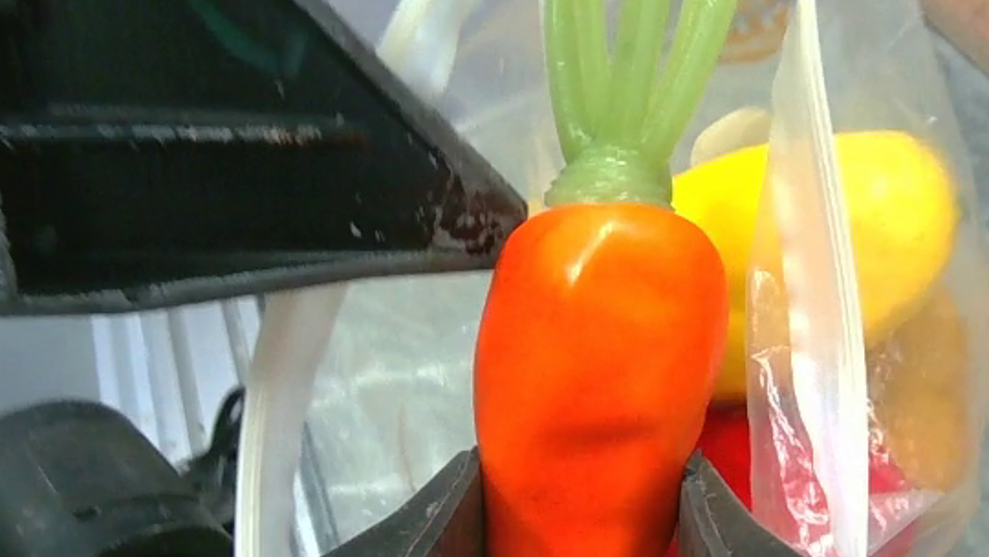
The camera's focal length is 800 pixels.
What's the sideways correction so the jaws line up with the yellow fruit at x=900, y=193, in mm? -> My estimate is 69 millimetres to the right.
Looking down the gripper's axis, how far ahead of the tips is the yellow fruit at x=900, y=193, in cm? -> 6.2 centimetres from the fingertips.
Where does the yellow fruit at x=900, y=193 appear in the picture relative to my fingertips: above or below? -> In the picture, the yellow fruit at x=900, y=193 is above the fingertips.
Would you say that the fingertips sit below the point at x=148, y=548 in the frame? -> No.
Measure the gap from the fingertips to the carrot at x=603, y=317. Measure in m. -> Distance is 0.039 metres.
